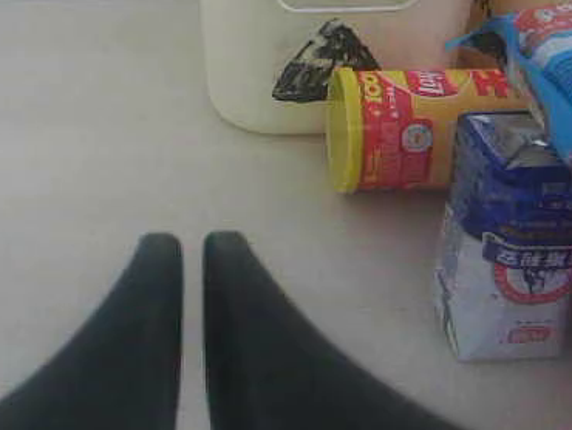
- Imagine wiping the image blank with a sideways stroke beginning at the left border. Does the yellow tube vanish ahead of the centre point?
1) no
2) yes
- 1
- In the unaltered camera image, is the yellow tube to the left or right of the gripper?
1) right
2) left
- 1
